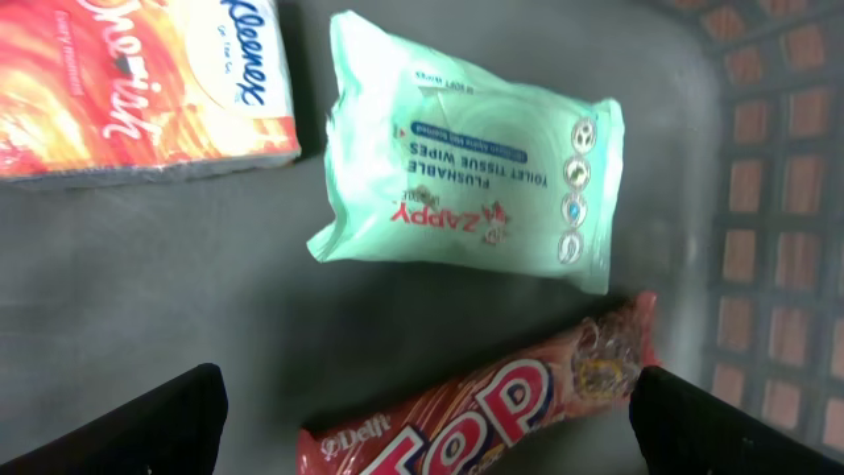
Q1. In a coordinate system for this image where y increases upward, would the red snack pack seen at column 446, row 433 get a lower y value than the green packet seen at column 472, row 158?
A1. yes

Q2. A scanner reads this picture one horizontal line at a time, beginning with the top line. Which of the green packet seen at column 472, row 158 or the red snack pack does it reach first?
A2. the green packet

